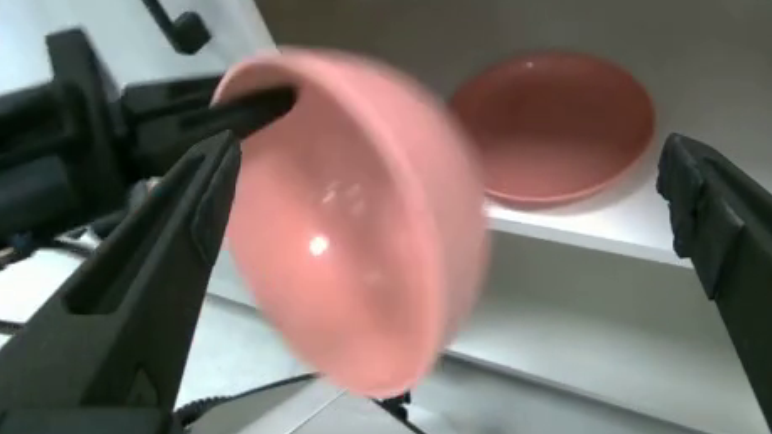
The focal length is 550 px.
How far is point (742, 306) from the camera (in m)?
0.092
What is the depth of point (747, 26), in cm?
44.0
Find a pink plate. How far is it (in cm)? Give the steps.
Pixel: (554, 111)
Edge pixels: (482, 154), (644, 89)
Apparent span = sqrt((644 - 482)**2 + (154 - 89)**2) = 175 px
Real span ~ 12.9 cm
Depth = focal length * real span / apparent span = 550 * 12.9 / 175 = 40.5 cm
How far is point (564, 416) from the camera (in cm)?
65.7
